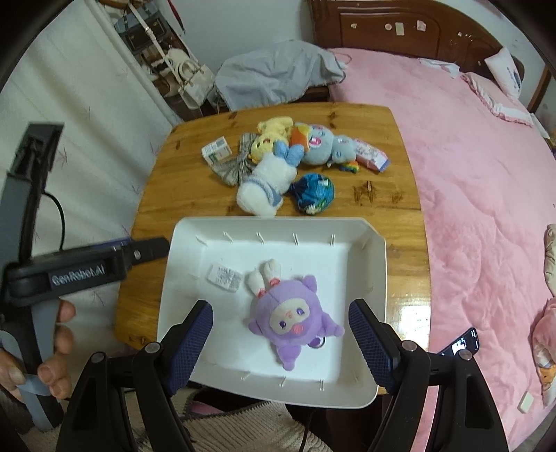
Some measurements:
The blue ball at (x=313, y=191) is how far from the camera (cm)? 35.1 cm from the camera.
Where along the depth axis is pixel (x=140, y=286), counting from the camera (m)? It's 0.355 m away.
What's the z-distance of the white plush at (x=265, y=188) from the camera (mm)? Approximately 345 mm.
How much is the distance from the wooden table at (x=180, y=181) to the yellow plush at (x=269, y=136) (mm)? Straight line: 207 mm.
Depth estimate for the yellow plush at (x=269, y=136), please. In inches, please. 14.5 in.
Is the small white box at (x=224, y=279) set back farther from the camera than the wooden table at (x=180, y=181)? nope
